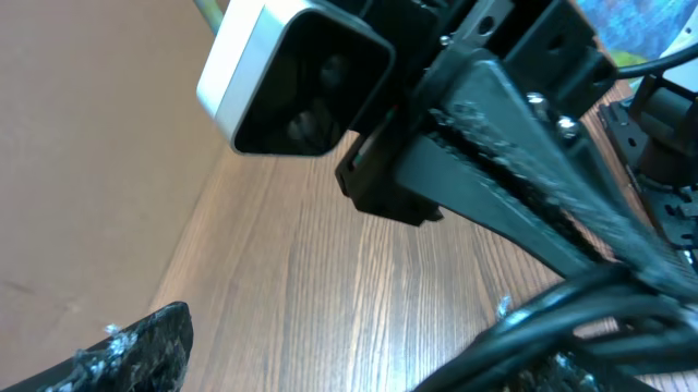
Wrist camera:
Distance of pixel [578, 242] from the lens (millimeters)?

It's about 92 mm away.

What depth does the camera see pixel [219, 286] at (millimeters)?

Around 581 mm.

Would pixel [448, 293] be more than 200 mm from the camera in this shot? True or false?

True.

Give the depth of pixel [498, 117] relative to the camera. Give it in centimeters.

About 10.2 cm.

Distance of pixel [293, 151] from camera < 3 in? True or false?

False.

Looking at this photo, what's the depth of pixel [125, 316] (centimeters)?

56.9 cm from the camera.

